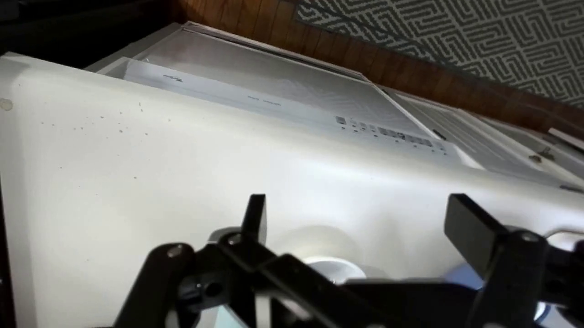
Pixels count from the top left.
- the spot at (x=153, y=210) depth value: 0.409 m
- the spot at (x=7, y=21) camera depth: 0.329 m
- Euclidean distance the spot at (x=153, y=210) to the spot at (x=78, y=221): 0.090 m
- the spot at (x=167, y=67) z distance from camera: 0.518 m
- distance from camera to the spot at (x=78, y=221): 0.405 m
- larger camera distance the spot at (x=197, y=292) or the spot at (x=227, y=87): the spot at (x=227, y=87)
